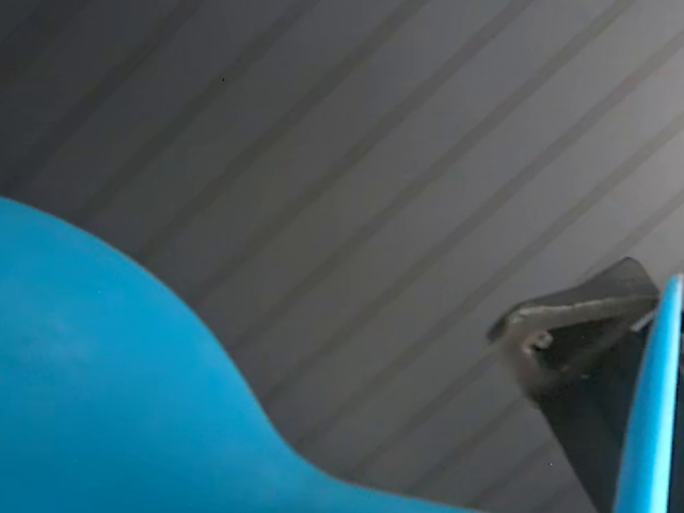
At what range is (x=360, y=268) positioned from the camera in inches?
28.29

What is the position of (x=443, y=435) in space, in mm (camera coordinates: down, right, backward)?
(174, 107, -767)

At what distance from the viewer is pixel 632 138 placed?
0.616 metres

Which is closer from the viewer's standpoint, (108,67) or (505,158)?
(505,158)

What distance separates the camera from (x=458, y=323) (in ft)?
2.359

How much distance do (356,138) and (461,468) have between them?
0.345 m

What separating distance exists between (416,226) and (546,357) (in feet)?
1.423

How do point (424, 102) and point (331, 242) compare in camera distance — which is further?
point (331, 242)

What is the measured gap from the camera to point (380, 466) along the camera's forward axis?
31.27 inches

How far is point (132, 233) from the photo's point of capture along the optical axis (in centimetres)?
75.2

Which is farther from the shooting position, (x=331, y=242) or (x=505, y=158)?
(x=331, y=242)

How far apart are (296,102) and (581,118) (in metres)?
0.251

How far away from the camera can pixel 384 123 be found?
2.177 ft

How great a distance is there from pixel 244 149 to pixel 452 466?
0.364 m

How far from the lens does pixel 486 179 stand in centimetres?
66.2

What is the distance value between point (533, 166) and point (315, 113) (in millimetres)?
197

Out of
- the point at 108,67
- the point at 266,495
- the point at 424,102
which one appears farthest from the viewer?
the point at 108,67

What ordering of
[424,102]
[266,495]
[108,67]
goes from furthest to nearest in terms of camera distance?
1. [108,67]
2. [424,102]
3. [266,495]

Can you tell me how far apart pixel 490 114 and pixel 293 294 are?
248 millimetres

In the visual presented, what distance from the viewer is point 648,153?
61.7cm

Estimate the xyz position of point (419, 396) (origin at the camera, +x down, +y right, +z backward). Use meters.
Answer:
(0.132, 0.082, -0.755)

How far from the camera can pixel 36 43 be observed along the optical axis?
2.318ft

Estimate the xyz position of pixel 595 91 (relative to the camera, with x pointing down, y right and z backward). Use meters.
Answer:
(-0.139, 0.222, -0.609)
